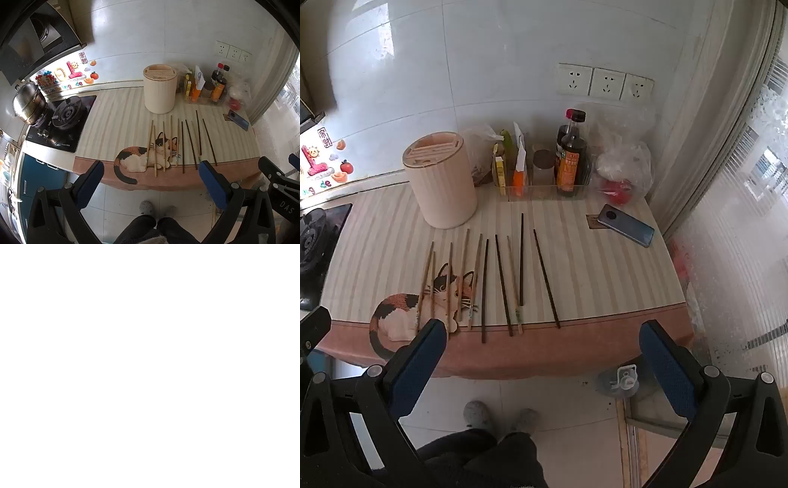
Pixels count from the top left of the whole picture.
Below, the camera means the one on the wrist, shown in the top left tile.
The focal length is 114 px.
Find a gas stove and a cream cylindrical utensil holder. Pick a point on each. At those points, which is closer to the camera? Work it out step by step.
Gas stove: pixel (63, 116), depth ≈ 48.6 cm
Cream cylindrical utensil holder: pixel (160, 88), depth ≈ 43.7 cm
Compare the depths: 43.7 < 48.6
Answer: cream cylindrical utensil holder
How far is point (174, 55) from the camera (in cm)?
48.5
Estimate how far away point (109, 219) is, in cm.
80.3
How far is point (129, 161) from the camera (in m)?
0.42
